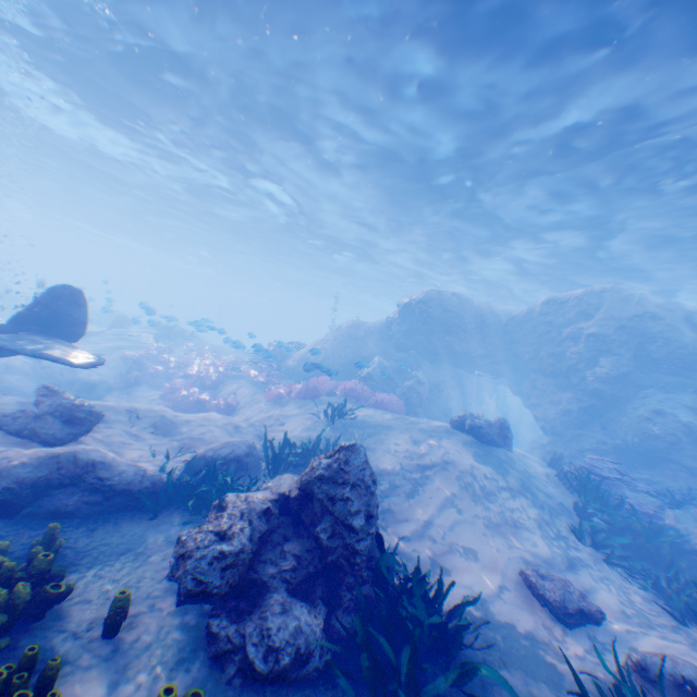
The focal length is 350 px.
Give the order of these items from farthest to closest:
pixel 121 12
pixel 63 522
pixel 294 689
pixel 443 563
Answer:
pixel 121 12
pixel 443 563
pixel 63 522
pixel 294 689

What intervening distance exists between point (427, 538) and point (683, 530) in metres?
7.36

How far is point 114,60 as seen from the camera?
1374cm

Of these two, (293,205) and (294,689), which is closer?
(294,689)

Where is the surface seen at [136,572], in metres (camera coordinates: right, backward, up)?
(-2.85, -4.68, -3.01)

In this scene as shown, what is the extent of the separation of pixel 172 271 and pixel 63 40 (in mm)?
59607

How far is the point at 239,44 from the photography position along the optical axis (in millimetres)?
11469

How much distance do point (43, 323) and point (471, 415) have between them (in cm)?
1291

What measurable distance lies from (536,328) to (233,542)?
1767cm

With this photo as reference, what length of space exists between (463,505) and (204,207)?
28.3 meters

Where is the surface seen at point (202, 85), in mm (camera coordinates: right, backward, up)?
(-5832, -13875, 10471)

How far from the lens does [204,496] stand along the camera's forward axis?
6.33 metres

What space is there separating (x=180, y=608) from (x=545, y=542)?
7.35 metres

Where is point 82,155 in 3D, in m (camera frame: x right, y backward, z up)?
(-18.12, -23.72, 13.16)

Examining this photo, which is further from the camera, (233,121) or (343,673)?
(233,121)

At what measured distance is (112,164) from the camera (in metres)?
24.0

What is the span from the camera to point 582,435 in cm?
1481

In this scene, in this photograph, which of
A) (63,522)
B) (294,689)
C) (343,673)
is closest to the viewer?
(294,689)

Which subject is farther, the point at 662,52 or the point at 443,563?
the point at 662,52

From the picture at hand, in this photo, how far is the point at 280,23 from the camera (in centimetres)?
1036

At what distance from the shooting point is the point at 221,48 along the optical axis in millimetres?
11820

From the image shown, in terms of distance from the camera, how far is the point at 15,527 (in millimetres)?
4922

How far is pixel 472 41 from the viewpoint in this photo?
9.44 metres
